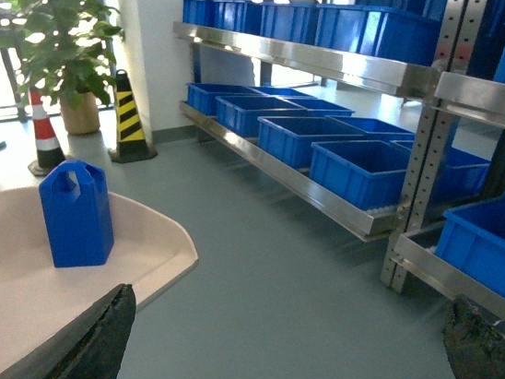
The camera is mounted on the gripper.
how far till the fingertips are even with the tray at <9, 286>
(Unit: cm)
about 14.2 centimetres
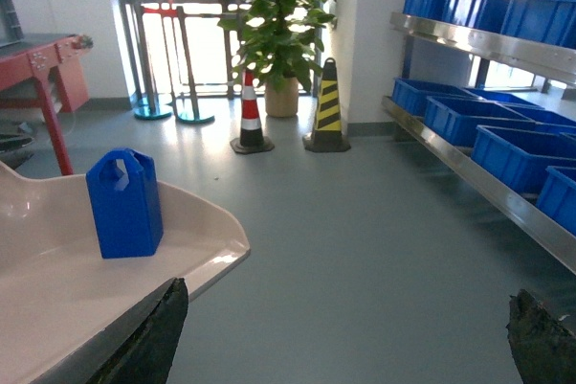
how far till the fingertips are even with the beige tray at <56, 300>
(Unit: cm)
about 12.3 centimetres
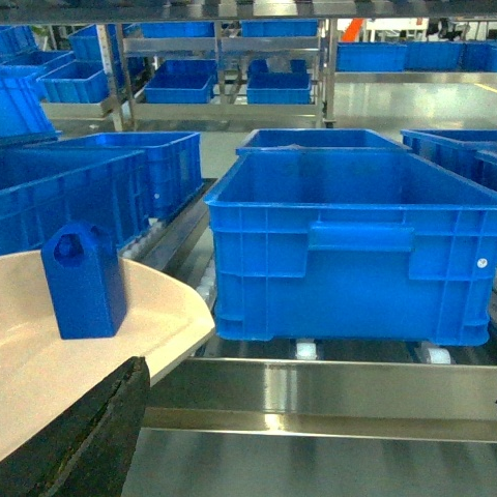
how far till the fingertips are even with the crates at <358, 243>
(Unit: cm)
about 28.3 centimetres
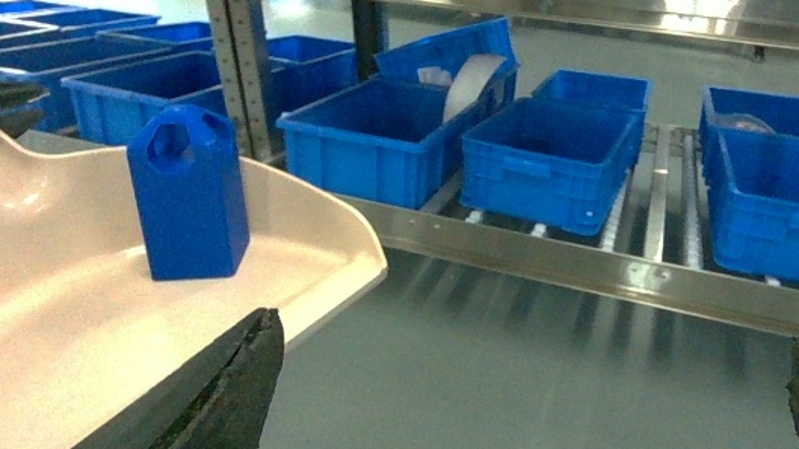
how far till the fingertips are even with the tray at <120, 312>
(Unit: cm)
about 14.3 centimetres
